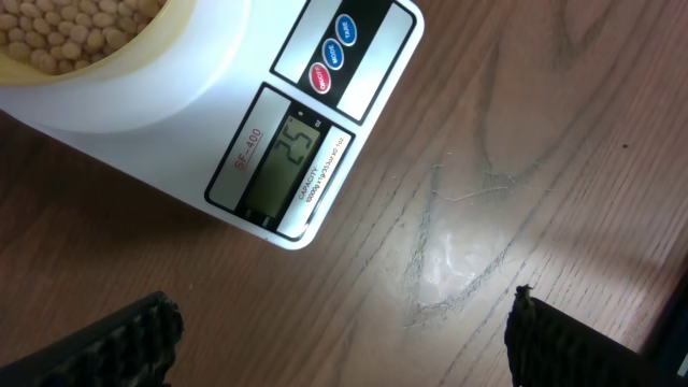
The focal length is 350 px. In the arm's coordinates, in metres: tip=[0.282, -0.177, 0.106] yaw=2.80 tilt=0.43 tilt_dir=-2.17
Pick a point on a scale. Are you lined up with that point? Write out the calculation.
Scale: at (252, 155)
Spot straight below the gripper: (322, 241)
Offset right in the image ≈ -0.038 m
Offset up in the image ≈ 0.049 m
Image right, in the arm's axes = (cos(yaw), sin(yaw)) = (cos(2.80), sin(2.80)) = (-0.942, 0.335)
Image up, in the arm's axes = (-sin(yaw), cos(yaw)) = (-0.335, -0.942)
Move = offset right * image right + offset up * image up = -0.038 * (-0.942, 0.335) + 0.049 * (-0.335, -0.942) = (0.019, -0.059) m
Target = tip + move = (0.282, -0.177) + (0.019, -0.059) = (0.301, -0.236) m
Length of the move = sqrt(0.019^2 + (-0.059)^2) = 0.062 m
Lined up (within 0.02 m)? 0.062 >= 0.02, so no
